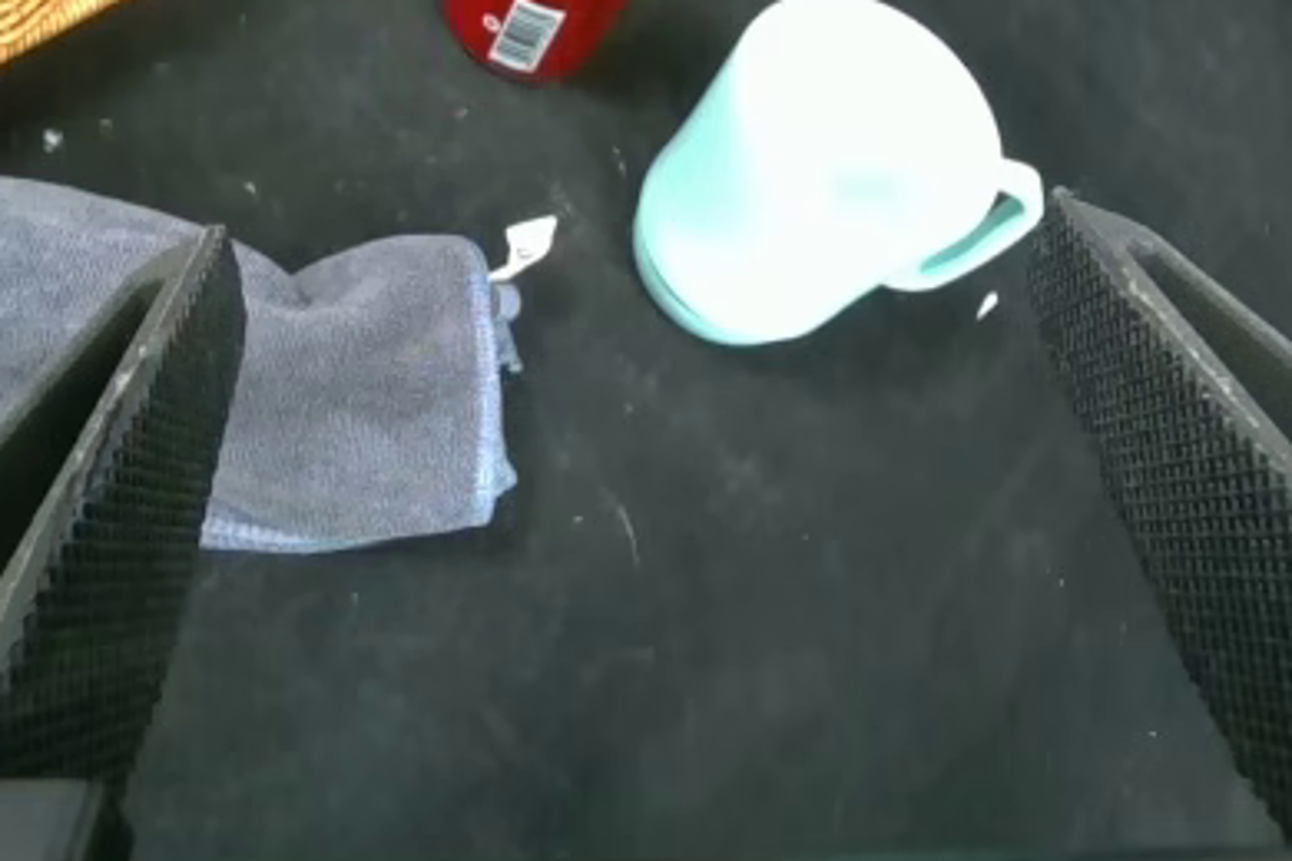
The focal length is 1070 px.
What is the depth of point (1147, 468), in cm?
10.2
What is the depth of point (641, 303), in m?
0.344
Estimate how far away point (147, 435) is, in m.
0.093
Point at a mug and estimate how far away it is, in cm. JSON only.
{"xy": [839, 190], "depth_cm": 28.1}
